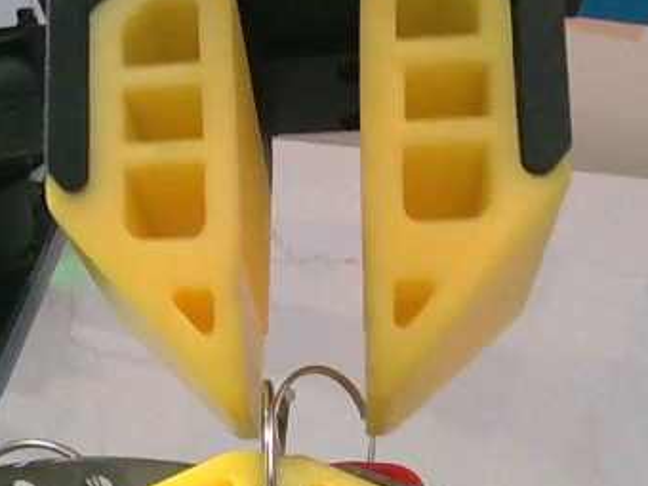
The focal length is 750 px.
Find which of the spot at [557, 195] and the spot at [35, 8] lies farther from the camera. spot at [35, 8]
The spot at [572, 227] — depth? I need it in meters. 0.620
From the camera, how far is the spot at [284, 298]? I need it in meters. 0.469
